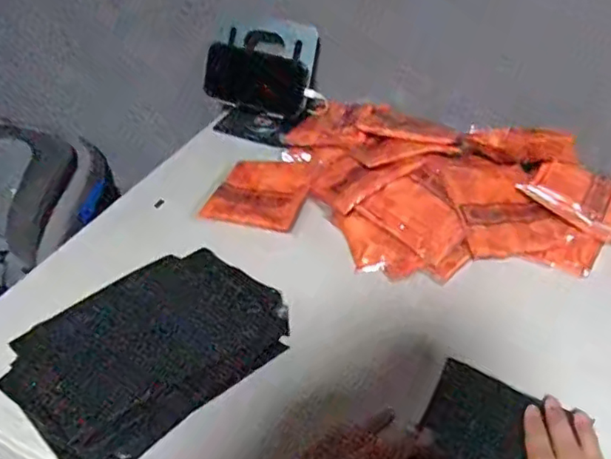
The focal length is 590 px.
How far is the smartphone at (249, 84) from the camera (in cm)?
85.0
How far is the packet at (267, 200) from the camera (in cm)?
75.1
